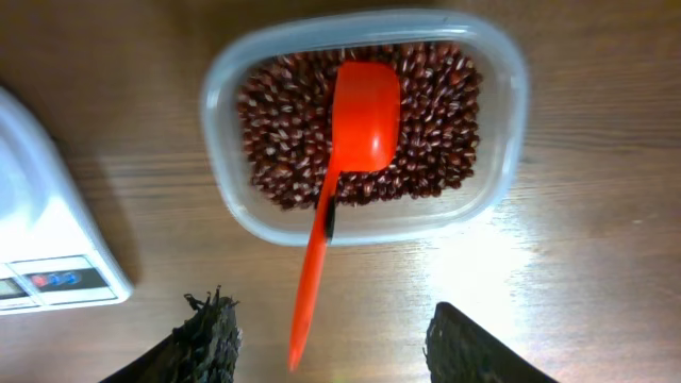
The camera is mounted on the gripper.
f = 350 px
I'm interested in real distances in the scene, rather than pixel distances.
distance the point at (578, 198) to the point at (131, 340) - 437 millimetres
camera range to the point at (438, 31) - 155 millimetres
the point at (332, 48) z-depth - 179 millimetres
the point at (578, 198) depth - 275 millimetres
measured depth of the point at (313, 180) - 206 millimetres
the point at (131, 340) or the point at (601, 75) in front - the point at (601, 75)
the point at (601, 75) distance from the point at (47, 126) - 391 millimetres
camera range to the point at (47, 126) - 248 millimetres
